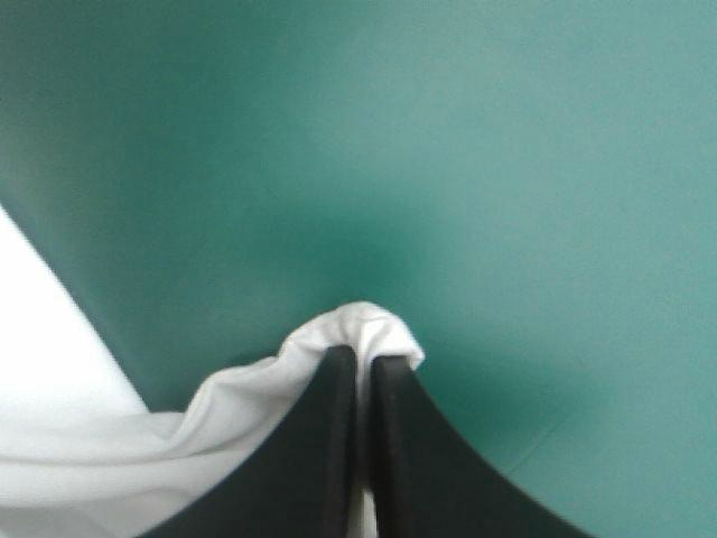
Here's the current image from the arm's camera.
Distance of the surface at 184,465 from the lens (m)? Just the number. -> 0.123
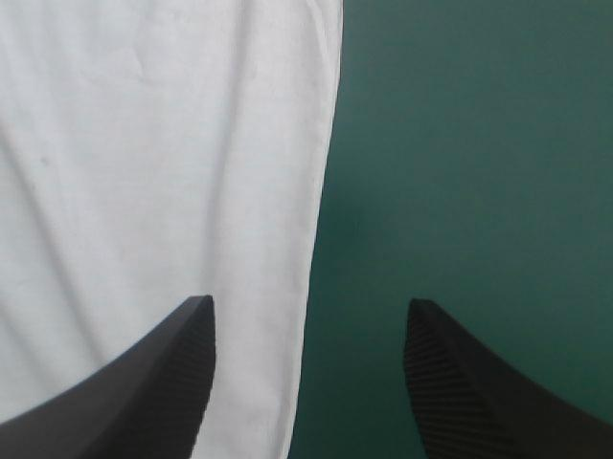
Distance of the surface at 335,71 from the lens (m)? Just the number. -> 0.249
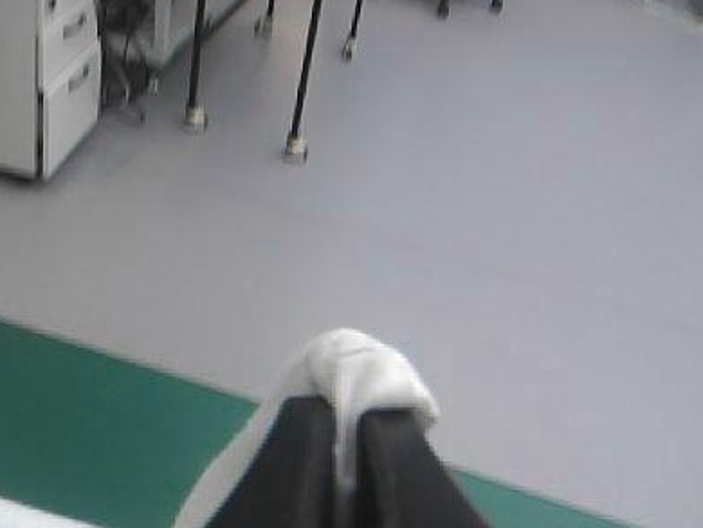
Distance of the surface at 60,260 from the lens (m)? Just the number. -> 2.115
